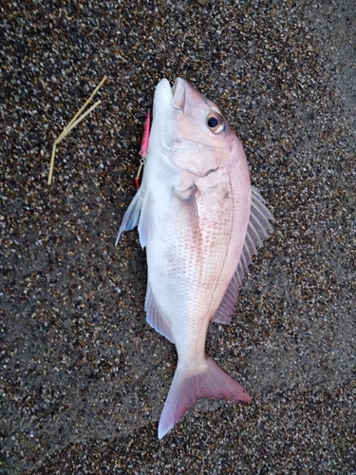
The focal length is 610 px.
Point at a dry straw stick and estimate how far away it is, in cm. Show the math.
Location: (73, 124)
Opposite edges: (47, 183), (105, 76)
Span in the image = sqrt((105 - 47)**2 + (183 - 76)**2) = 122 px
Physical span ~ 12.8 cm
Distance from the camera = focal length * physical span / span in the image = 610 * 12.8 / 122 = 64.0 cm
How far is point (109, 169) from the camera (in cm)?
65.5
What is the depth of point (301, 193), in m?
0.75
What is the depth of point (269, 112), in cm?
73.0
